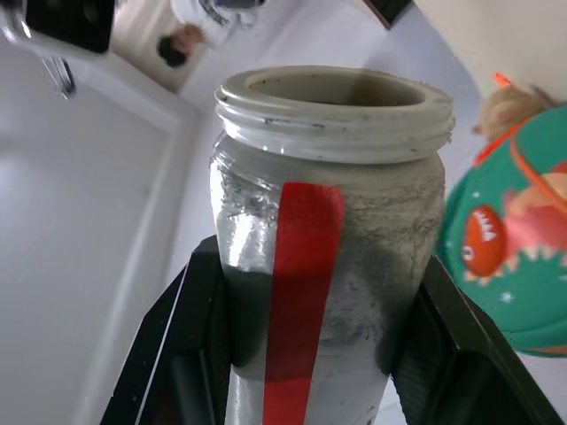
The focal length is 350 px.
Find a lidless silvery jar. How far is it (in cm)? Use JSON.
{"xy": [361, 133], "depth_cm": 5.5}
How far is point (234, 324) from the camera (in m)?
0.073
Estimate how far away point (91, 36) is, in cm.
17.5
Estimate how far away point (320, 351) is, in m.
0.068
